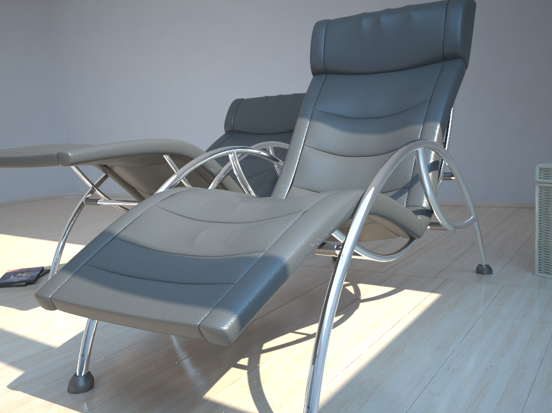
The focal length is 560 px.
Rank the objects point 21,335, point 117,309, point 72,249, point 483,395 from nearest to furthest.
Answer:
point 117,309 → point 483,395 → point 21,335 → point 72,249

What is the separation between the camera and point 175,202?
172cm

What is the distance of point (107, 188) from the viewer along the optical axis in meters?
7.18

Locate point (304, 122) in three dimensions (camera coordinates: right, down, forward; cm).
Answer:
(13, -38, 253)

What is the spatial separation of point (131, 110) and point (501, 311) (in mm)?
5517

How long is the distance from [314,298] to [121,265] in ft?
3.76

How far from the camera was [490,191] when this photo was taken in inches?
184

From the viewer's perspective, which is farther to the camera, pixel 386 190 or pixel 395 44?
pixel 395 44

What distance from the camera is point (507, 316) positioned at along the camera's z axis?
2080mm

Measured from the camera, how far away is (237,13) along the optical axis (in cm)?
575

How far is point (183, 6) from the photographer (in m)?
6.11

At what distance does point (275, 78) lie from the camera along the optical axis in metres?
5.62

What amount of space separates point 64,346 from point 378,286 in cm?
134

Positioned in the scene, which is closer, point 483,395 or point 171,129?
point 483,395

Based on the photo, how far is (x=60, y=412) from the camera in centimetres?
152

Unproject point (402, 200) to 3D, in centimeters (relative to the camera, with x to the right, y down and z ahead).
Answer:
(47, -2, 209)

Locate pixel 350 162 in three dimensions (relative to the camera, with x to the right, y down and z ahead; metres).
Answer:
(0.31, -0.18, 2.35)

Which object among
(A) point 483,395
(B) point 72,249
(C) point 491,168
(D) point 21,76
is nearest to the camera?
(A) point 483,395

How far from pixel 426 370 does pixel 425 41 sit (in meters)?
1.41

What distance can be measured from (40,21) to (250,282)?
7084 mm

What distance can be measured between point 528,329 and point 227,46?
466cm

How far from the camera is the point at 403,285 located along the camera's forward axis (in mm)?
2549

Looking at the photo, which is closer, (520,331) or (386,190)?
(520,331)
